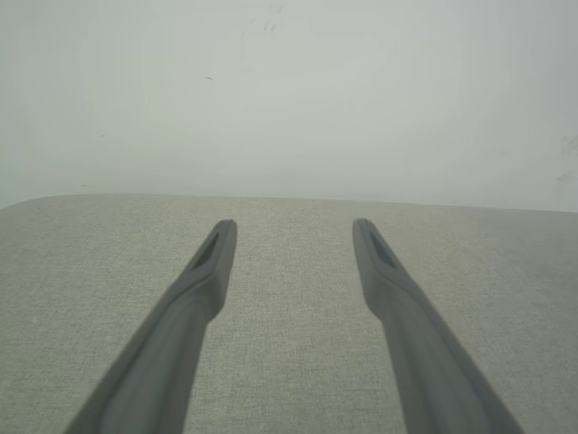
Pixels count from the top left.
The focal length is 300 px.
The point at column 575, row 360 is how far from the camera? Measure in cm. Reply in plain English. The point at column 575, row 360 is at a depth of 23.4 centimetres.
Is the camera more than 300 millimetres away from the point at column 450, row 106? Yes
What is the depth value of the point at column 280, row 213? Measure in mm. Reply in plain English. Along the camera's viewing axis, the point at column 280, row 213 is 433 millimetres out.
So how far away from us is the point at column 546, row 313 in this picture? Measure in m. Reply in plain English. The camera sees the point at column 546, row 313 at a depth of 0.277 metres.
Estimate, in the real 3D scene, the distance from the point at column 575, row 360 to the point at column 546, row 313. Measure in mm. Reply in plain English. The distance of the point at column 575, row 360 from the point at column 546, row 313 is about 52 millimetres.
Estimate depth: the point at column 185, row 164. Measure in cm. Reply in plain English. The camera sees the point at column 185, row 164 at a depth of 61.9 centimetres.
